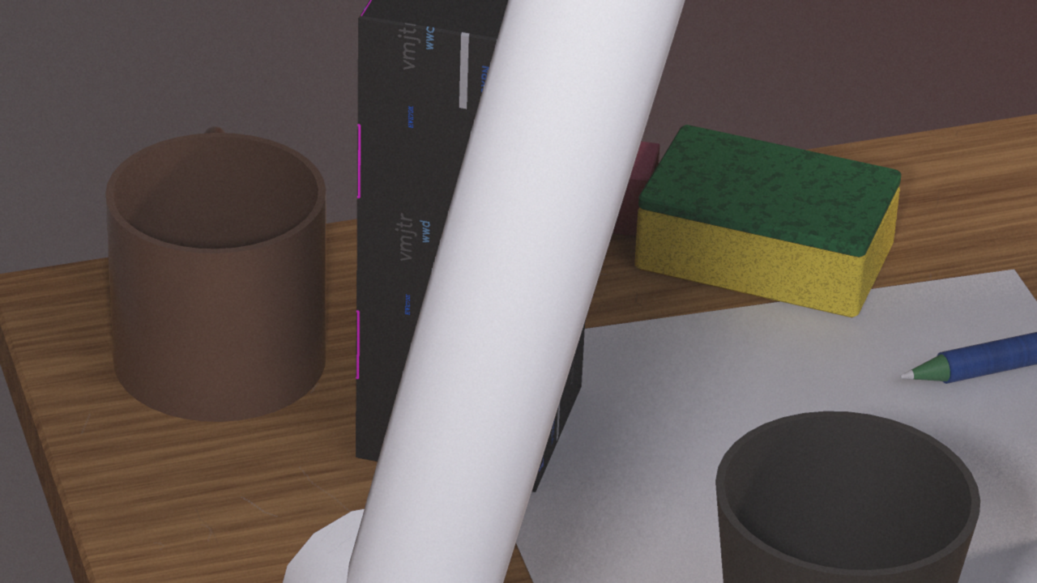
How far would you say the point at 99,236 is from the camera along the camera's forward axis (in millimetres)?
3082

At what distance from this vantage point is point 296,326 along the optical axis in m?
1.30

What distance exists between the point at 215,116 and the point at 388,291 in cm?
204.1

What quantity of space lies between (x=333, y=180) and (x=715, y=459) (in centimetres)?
190.0

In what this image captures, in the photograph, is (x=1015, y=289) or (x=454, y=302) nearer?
(x=454, y=302)

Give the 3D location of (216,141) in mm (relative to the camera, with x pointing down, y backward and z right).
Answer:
(-60, -1329, -120)

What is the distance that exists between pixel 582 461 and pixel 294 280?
13.1 centimetres

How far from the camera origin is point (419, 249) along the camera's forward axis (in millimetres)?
1226

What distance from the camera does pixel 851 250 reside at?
135.7 centimetres

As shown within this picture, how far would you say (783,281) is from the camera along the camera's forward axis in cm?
137.6

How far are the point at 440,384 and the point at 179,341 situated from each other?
404 mm

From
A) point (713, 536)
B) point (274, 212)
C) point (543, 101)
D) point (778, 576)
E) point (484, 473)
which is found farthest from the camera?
point (274, 212)

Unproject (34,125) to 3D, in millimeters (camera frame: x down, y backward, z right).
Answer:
(-161, -3235, -468)

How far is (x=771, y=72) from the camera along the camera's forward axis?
132.29 inches

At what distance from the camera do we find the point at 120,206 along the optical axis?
1.31 m

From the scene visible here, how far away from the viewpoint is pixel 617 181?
0.87 m

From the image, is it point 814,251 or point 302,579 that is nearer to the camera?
point 302,579
